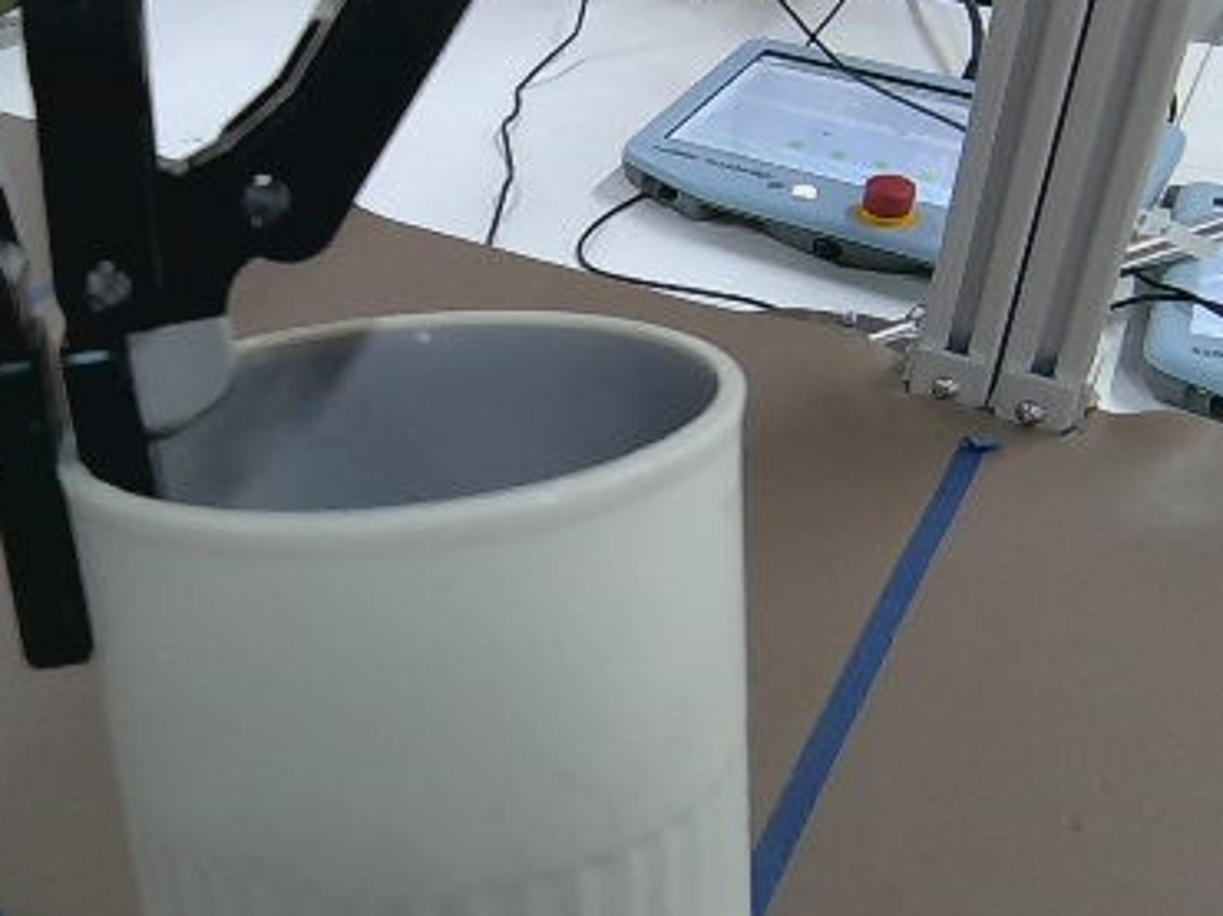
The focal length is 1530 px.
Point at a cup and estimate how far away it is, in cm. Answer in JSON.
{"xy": [418, 616], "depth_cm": 14.8}
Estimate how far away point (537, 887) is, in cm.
15.9
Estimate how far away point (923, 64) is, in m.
1.13
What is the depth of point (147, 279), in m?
0.17
